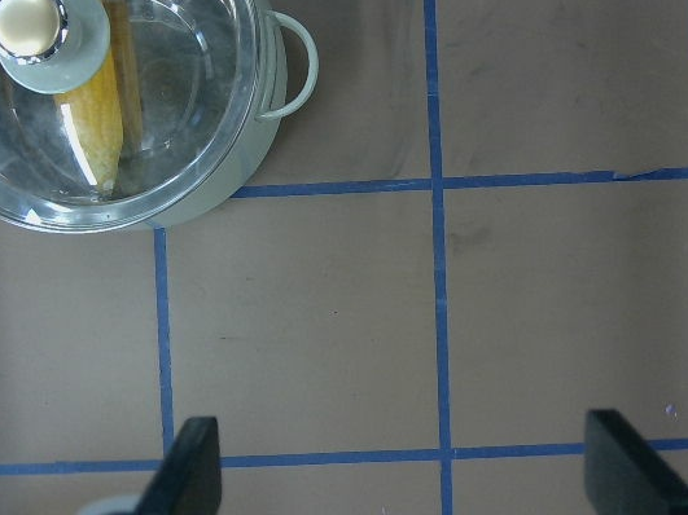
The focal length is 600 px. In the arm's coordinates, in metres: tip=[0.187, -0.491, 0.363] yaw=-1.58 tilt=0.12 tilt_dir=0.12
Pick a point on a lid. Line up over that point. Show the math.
Lid: at (97, 23)
Spot straight below the gripper: (375, 281)
Offset right in the image ≈ -0.164 m
Offset up in the image ≈ 0.173 m
Image right, in the arm's axes = (cos(yaw), sin(yaw)) = (cos(-1.58), sin(-1.58)) = (-0.009, -1.000)
Image up, in the arm's axes = (-sin(yaw), cos(yaw)) = (1.000, -0.009)
Move = offset right · image right + offset up · image up = -0.164 · (-0.009, -1.000) + 0.173 · (1.000, -0.009) = (0.174, 0.162) m
Target = tip + move = (0.187, -0.491) + (0.174, 0.162) = (0.361, -0.329) m
Distance to move = √(0.174² + 0.162²) = 0.238 m
Lined up already (within 0.02 m)? 0.238 ≥ 0.02, so no
